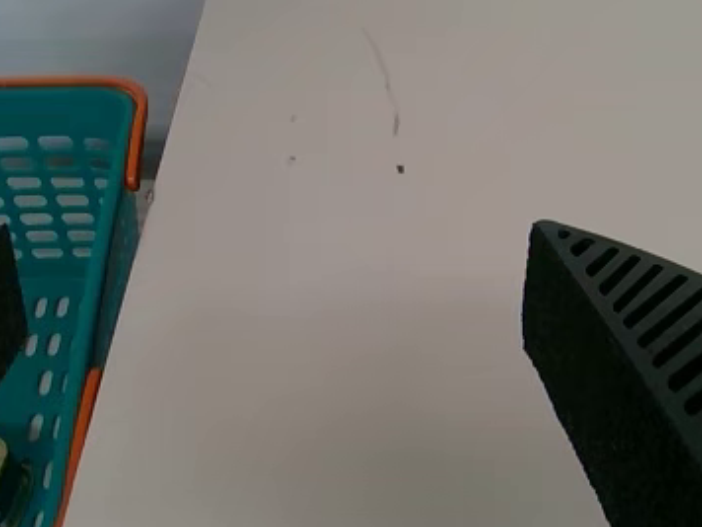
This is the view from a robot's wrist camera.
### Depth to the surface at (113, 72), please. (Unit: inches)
26.3

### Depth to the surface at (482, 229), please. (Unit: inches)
15.2

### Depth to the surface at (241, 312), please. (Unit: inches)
13.8

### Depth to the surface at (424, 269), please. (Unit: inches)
14.5

